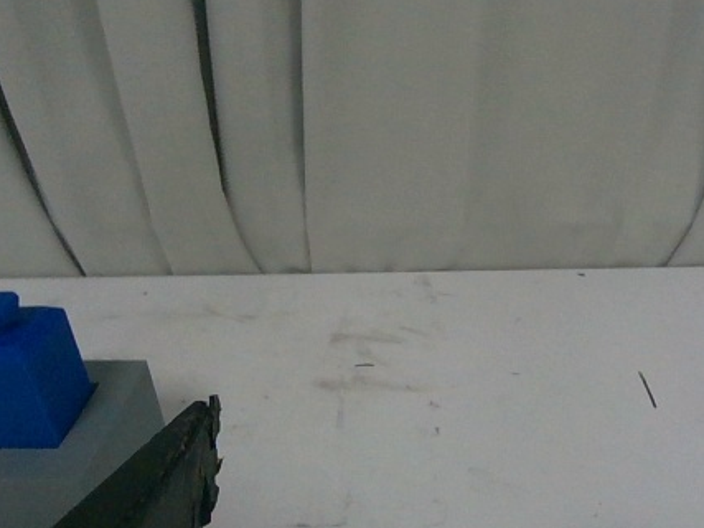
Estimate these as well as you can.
Q1. I'd like the distance from the camera to the surface at (338, 274).
A1. about 24.8 in

Q2. Quick one: depth of the surface at (229, 60)?
A2. about 19.3 in

Q3. What's the depth to the surface at (671, 246)?
A3. about 23.1 in

Q4. Of the surface at (325, 390) and the surface at (523, 527), which one is farther from the camera?
A4. the surface at (325, 390)

Q5. distance camera the surface at (164, 411)
A5. about 19.0 in

